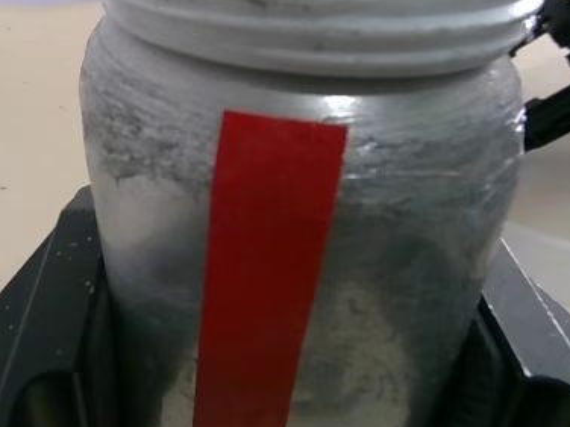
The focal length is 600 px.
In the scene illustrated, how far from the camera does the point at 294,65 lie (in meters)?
0.05

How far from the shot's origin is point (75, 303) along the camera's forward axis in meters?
0.06

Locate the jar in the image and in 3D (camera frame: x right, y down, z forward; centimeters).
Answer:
(308, 232), at (0.2, 0.2, 5.5)

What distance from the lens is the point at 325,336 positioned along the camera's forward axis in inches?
2.30

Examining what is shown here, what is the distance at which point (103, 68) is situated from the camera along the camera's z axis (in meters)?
0.06

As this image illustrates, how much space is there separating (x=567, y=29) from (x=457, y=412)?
10.39 inches

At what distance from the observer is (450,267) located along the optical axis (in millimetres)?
59

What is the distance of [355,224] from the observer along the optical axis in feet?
0.18

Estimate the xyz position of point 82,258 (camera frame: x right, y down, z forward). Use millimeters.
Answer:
(-23, 5, 66)

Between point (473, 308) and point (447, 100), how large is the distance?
0.02 m

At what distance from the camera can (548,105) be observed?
11.79 inches

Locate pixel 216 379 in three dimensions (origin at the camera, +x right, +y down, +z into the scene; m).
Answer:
(-0.007, 0.017, 0.061)

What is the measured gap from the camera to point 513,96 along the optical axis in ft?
0.21

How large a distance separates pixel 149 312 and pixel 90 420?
0.01 meters

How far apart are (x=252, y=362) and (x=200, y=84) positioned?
0.091 ft
